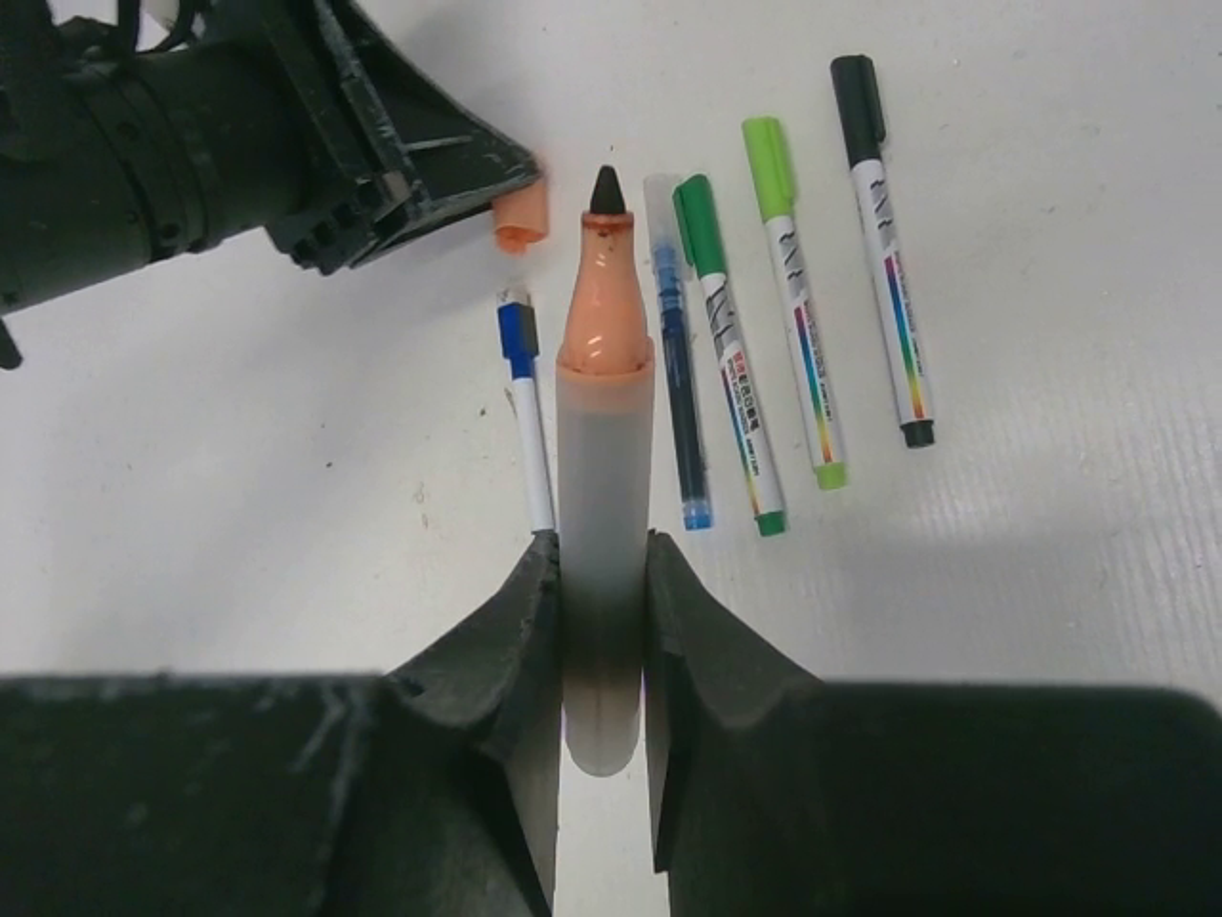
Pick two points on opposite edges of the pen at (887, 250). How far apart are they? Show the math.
Actual size ~ 13.8 cm
Edges: (849, 55), (925, 445)
Size in pixels = sqrt((925 - 849)**2 + (445 - 55)**2) = 397 px
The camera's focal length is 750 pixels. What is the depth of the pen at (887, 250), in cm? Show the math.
Depth = focal length * actual size / size in pixels = 750 * 13.8 / 397 = 26.1 cm
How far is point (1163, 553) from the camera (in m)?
0.209
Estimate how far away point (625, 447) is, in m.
0.110
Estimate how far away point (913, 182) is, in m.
0.252
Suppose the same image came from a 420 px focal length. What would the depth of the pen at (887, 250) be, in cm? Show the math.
Depth = focal length * actual size / size in pixels = 420 * 13.8 / 397 = 14.6 cm
